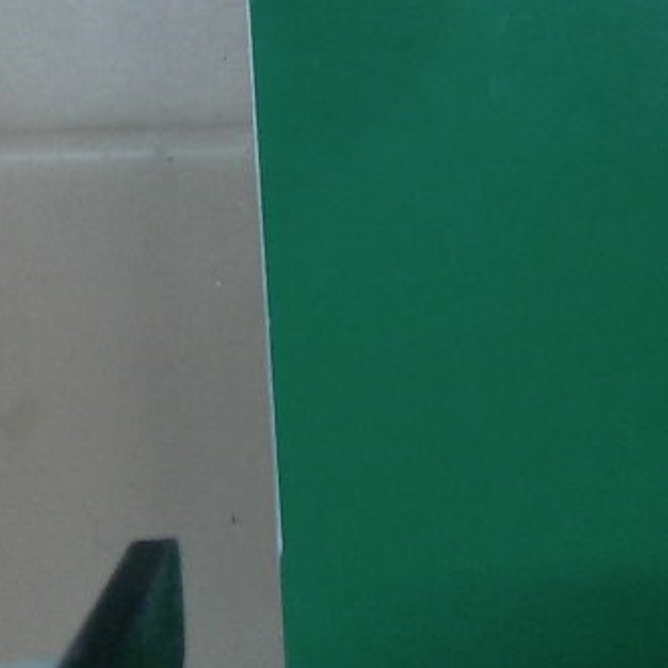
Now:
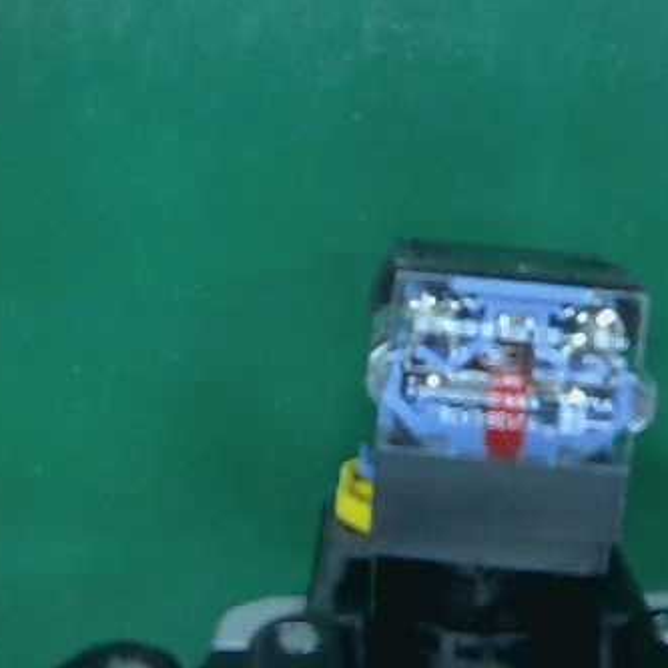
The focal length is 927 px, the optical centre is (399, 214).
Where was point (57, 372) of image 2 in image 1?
[314, 406]
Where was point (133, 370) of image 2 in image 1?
[351, 401]
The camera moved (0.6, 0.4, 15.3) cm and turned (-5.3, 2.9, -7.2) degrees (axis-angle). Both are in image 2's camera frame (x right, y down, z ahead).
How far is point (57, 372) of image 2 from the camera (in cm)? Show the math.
In image 1: (314, 406)
Lens distortion: small
Corrected for the turn = (314, 406) rotated by (5.3, -2.9, 7.2) degrees = (250, 304)
Shift in x = 250 - 57 = 193 px
Pixels from centre = 250 - 399 = -149 px
Depth = (focal length × move right - pixels from centre × move ahead) / shift = (927 × 0.6 - (-149) × 15.3) / 193 = (556.2 - (-2279.7)) / 193 = 2835.9 / 193 = 14.7 cm
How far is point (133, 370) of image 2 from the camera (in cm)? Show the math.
In image 1: (351, 401)
Lens distortion: small
Corrected for the turn = (351, 401) rotated by (5.3, -2.9, 7.2) degrees = (287, 304)
Shift in x = 287 - 133 = 154 px
Pixels from centre = 287 - 399 = -112 px
Depth = (focal length × move right - pixels from centre × move ahead) / shift = (927 × 0.6 - (-112) × 15.3) / 154 = (556.2 - (-1713.6)) / 154 = 2269.8 / 154 = 14.7 cm
